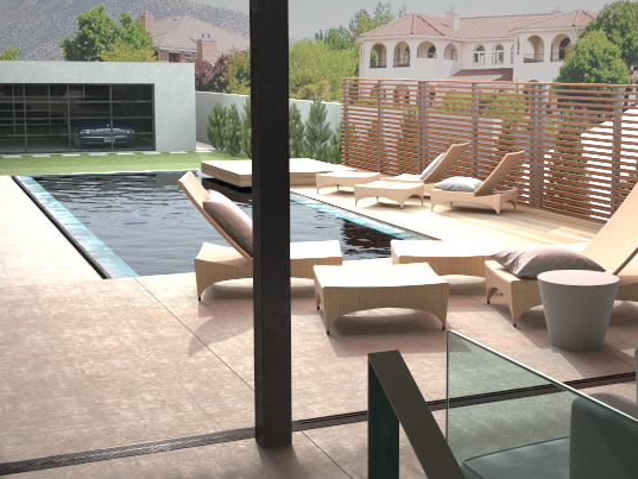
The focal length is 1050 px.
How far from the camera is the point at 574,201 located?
13.5 meters

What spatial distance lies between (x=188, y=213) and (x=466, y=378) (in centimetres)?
1205

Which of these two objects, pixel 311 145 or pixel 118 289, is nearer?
pixel 118 289

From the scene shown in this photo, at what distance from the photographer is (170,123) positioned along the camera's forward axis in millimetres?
33795

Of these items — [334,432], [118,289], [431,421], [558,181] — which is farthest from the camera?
[558,181]

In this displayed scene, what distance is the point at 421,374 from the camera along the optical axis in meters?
5.48

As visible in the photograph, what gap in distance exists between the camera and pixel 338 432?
4.60 metres

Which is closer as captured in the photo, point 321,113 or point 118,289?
point 118,289

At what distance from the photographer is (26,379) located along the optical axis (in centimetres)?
556

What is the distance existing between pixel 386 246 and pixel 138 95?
23.5 metres

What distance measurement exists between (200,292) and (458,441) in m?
5.15

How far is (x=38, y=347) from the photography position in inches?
244

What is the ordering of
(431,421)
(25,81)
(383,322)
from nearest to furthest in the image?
1. (431,421)
2. (383,322)
3. (25,81)

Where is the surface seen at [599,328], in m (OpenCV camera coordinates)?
(1.60, 0.51, 5.88)

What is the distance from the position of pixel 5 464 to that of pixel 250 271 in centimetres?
317

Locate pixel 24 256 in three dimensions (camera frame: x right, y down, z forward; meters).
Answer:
(-2.93, 0.16, 10.94)

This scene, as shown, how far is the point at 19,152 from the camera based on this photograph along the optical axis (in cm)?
3252

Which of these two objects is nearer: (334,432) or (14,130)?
(334,432)

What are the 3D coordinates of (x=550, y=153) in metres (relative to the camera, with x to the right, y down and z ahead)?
(3.12, -1.15, 13.90)

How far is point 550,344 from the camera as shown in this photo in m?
6.05

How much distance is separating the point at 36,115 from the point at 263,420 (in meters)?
29.6

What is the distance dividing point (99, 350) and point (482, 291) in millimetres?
2797

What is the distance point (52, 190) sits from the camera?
16.8 m
